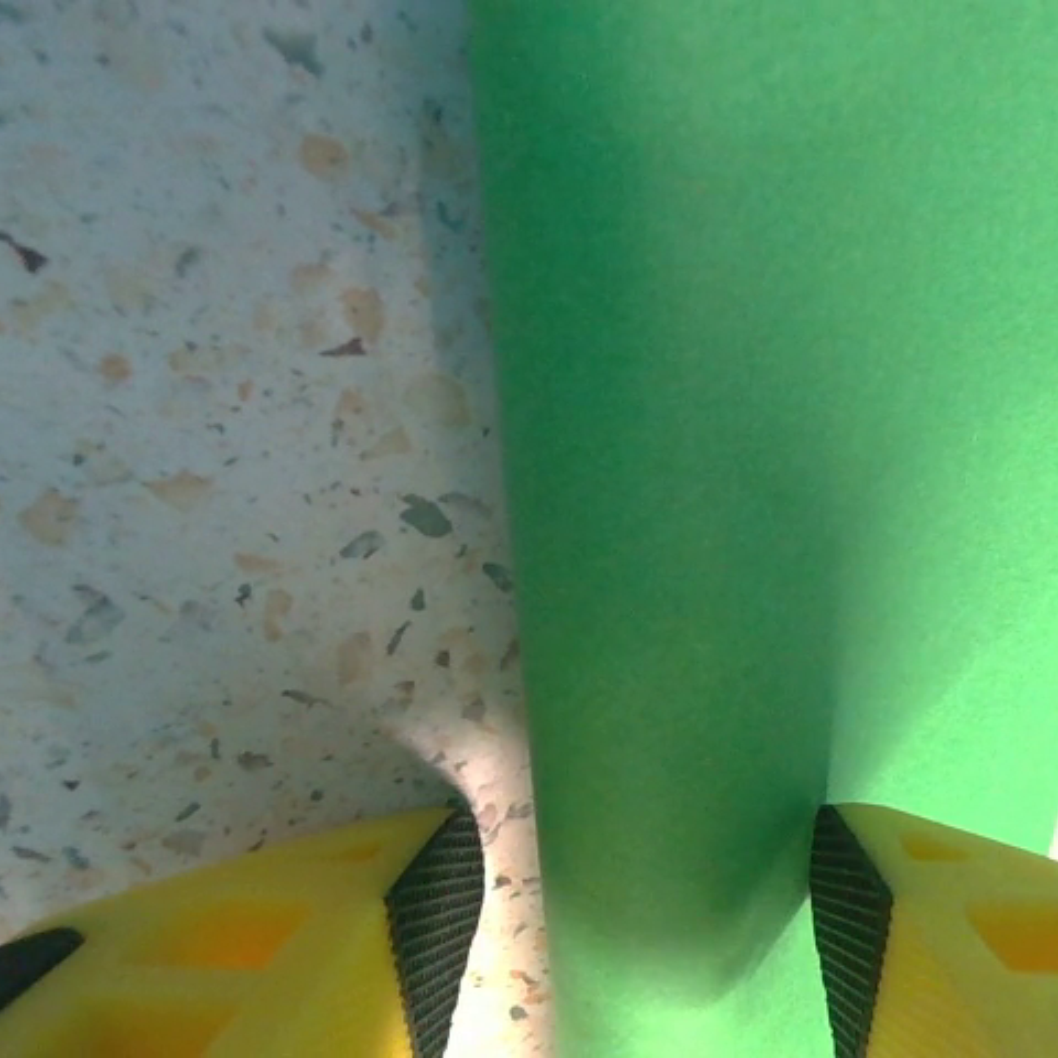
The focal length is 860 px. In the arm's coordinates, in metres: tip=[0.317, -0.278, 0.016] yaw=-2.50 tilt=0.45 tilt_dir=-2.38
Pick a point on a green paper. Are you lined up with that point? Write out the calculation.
Green paper: pixel (843, 265)
Going straight down, the gripper lands at: (634, 838)
Gap right in the picture ≈ 0.022 m
Gap up in the picture ≈ 0.060 m
Picture right, in the arm's axes = (cos(yaw), sin(yaw)) = (cos(-2.50), sin(-2.50)) = (-0.801, -0.598)
Picture up, in the arm's axes = (-sin(yaw), cos(yaw)) = (0.598, -0.801)
Move = gap right × picture right + gap up × picture up = 0.022 × (-0.801, -0.598) + 0.060 × (0.598, -0.801) = (0.018, -0.061) m
Target = tip + move = (0.317, -0.278) + (0.018, -0.061) = (0.335, -0.339) m
Distance to move = √(0.018² + (-0.061)²) = 0.064 m
Lined up (within 0.02 m)? 0.064 ≥ 0.02, so no
